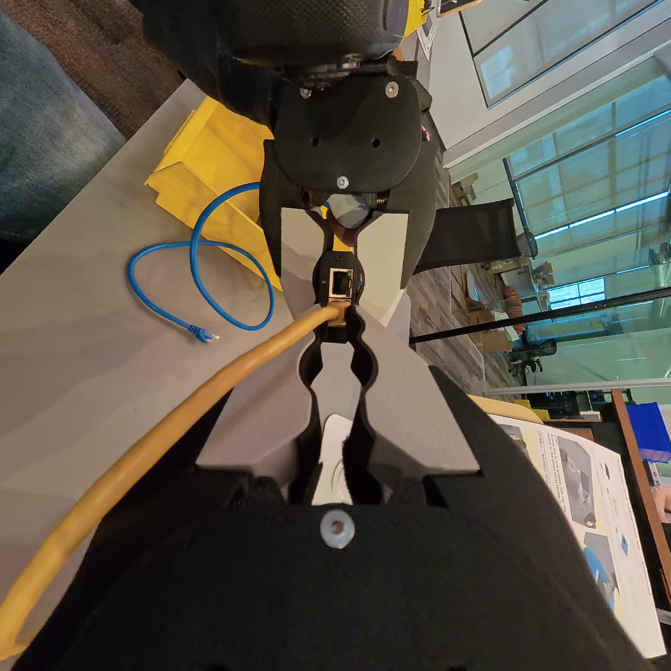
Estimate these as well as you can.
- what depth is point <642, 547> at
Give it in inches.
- About 44.9 in
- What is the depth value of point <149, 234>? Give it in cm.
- About 35.7 cm
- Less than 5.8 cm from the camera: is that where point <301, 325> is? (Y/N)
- N
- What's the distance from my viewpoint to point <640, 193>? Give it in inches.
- About 189.1 in
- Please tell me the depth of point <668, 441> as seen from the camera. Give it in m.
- About 1.157 m
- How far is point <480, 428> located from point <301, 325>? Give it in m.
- About 0.068 m
